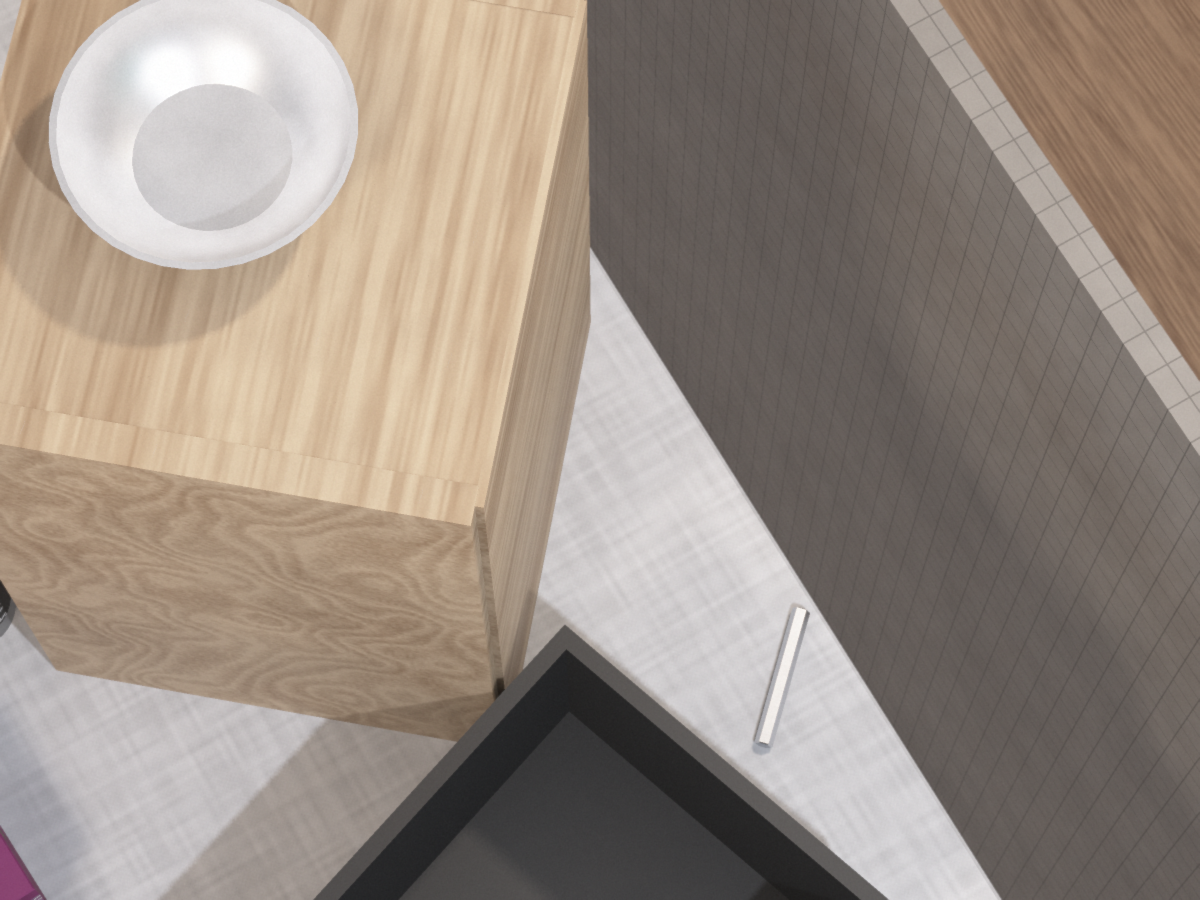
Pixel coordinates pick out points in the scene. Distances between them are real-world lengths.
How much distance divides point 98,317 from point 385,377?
116 millimetres

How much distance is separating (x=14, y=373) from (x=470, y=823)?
1.357ft

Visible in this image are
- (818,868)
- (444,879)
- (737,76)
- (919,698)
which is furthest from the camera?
(919,698)

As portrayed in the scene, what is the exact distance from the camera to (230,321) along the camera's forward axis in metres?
1.305

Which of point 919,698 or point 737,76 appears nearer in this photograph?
point 737,76

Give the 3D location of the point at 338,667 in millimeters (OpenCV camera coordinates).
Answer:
(-121, 100, 1529)

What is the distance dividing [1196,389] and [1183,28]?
1219 mm

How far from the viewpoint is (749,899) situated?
160.0cm

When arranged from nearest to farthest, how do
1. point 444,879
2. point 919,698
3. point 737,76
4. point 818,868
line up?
point 818,868 < point 444,879 < point 737,76 < point 919,698

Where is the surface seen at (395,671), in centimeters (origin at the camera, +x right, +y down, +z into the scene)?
(-9.4, 10.1, 151.7)

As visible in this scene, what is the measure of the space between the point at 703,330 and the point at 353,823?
798mm

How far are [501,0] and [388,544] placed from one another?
0.744ft

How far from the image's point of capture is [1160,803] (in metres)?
1.877

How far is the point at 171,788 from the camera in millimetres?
1621

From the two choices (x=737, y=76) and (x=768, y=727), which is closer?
(x=768, y=727)

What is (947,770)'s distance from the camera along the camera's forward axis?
2343 mm

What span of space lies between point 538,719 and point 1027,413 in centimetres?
32.9

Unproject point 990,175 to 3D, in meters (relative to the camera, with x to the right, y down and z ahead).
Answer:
(0.187, -0.132, 1.587)

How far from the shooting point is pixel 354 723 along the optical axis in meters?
1.631

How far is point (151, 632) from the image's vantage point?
153.1cm

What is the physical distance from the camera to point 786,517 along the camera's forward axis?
2.406m

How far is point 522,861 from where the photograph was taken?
5.269ft
